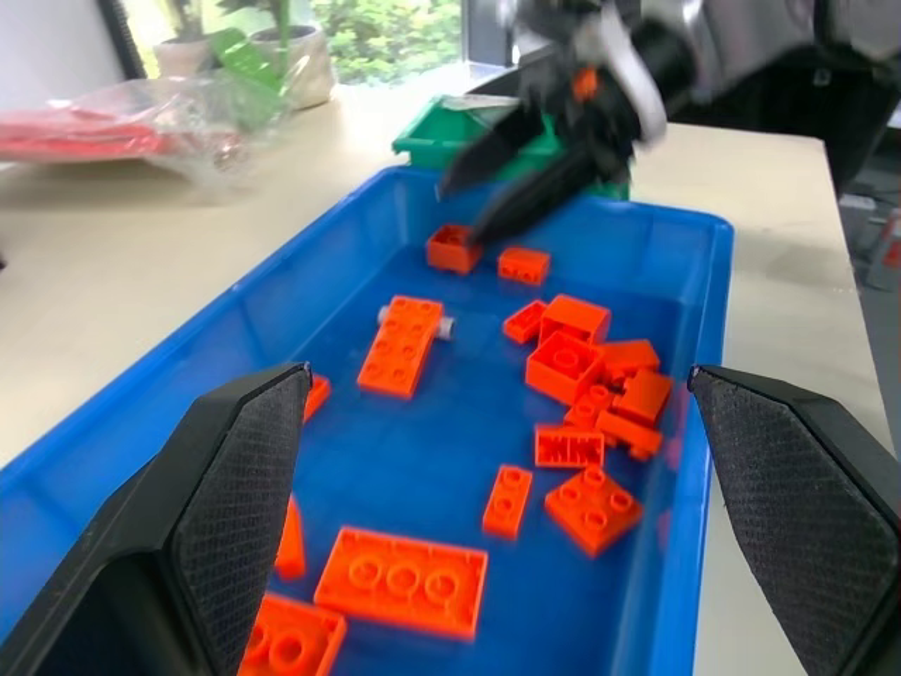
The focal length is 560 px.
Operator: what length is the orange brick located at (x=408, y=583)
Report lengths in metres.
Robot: Roughly 0.06 metres.
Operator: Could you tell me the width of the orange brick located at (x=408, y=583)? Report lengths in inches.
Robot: Looks like 1 inch.
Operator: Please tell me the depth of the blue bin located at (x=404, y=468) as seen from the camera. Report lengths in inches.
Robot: It's 10 inches away.
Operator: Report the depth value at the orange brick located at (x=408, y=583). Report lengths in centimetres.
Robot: About 20 centimetres.
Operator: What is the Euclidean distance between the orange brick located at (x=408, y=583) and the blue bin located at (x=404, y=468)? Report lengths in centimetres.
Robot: ~6 centimetres
